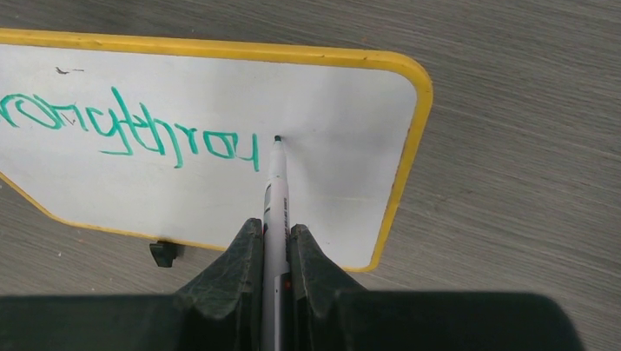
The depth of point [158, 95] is 17 cm.
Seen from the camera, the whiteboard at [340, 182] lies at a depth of 21 cm.
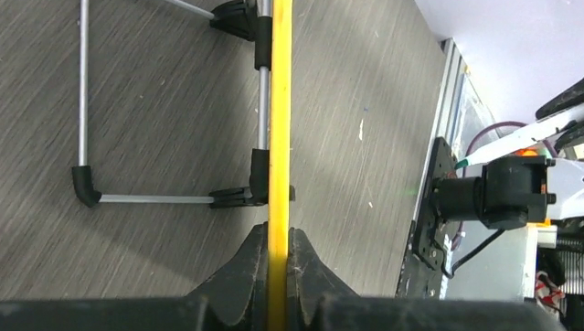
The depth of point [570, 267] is 348 cm.
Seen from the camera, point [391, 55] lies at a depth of 55 cm.
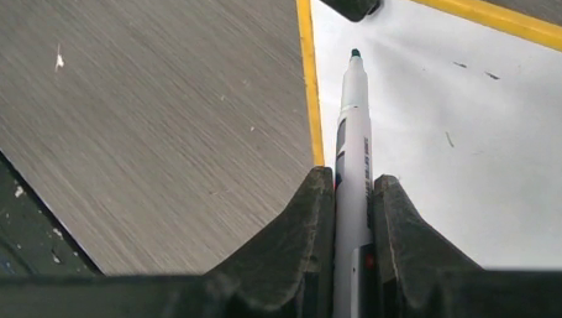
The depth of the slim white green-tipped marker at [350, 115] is 15 cm.
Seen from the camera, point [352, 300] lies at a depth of 10 cm.
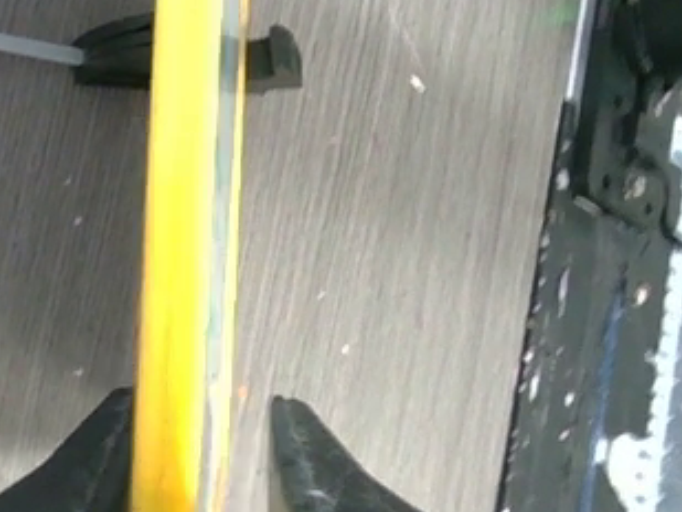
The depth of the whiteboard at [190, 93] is 8 cm.
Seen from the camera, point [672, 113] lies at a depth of 52 cm.
